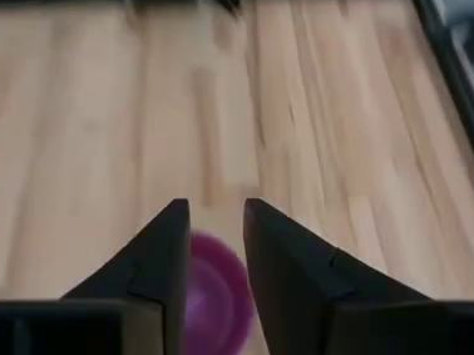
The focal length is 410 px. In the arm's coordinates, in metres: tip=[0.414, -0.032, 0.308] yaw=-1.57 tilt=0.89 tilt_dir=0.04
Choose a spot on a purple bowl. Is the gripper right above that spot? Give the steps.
Purple bowl: pixel (218, 309)
Spot straight below the gripper: (212, 328)
Offset right in the picture ≈ 0.006 m
Offset up in the picture ≈ 0.016 m
Picture right, in the arm's axes = (cos(yaw), sin(yaw)) = (cos(-1.57), sin(-1.57)) = (0.001, -1.000)
Picture up, in the arm's axes = (-sin(yaw), cos(yaw)) = (1.000, 0.001)
Move = offset right × picture right + offset up × picture up = 0.006 × (0.001, -1.000) + 0.016 × (1.000, 0.001) = (0.016, -0.006) m
New position = tip + move = (0.414, -0.032) + (0.016, -0.006) = (0.430, -0.038) m
Length of the move = √(0.016² + (-0.006)²) = 0.017 m
Lined up (within 0.02 m)? 0.017 < 0.02, so yes
